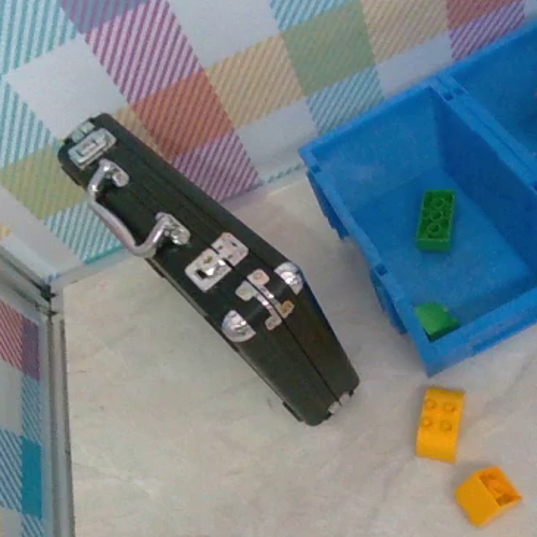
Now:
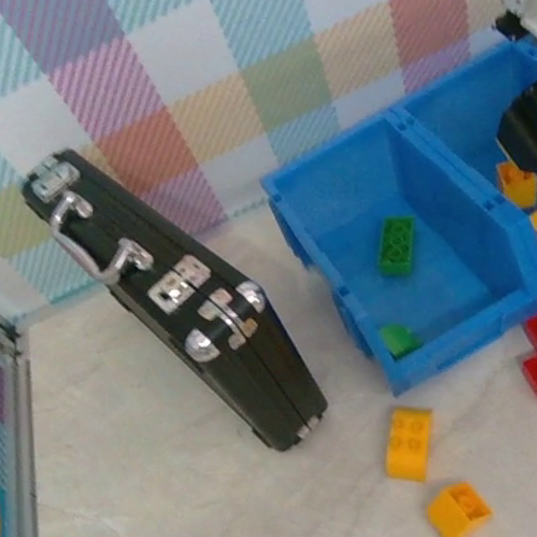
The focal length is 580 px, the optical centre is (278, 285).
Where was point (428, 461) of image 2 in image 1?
[459, 442]
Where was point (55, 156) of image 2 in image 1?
[91, 121]
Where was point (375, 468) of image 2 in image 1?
[405, 446]
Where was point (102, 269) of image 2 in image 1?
[138, 243]
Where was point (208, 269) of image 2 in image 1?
[245, 248]
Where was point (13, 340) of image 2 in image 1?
[48, 299]
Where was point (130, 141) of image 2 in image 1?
[166, 104]
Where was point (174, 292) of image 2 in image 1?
[211, 270]
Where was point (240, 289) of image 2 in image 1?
[278, 270]
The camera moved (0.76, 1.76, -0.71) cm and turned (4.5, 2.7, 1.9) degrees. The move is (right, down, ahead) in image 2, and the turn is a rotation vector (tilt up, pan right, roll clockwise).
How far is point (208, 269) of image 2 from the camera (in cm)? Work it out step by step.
Same point in image 1: (245, 248)
Lens distortion: small
Corrected for the turn = (245, 248) rotated by (-4.5, -2.7, -1.9) degrees = (217, 295)
Parallax in y = 295 - 269 = 26 px
Pixels from centre = 295 - 285 = 10 px
Depth = (focal length × move down - pixels from centre × move ahead) / parallax = (580 × 1.76 - 10 × (-0.71)) / 26 = (1020.8 - (-7.1)) / 26 = 1027.9 / 26 = 39.5 cm
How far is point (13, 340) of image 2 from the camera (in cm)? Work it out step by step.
Same point in image 1: (48, 299)
Lens distortion: small
Corrected for the turn = (48, 299) rotated by (-4.5, -2.7, -1.9) degrees = (16, 354)
Parallax in y = 354 - 340 = 14 px
Pixels from centre = 354 - 285 = 69 px
Depth = (focal length × move down - pixels from centre × move ahead) / parallax = (580 × 1.76 - 69 × (-0.71)) / 14 = (1020.8 - (-48.99)) / 14 = 1069.79 / 14 = 76.4 cm
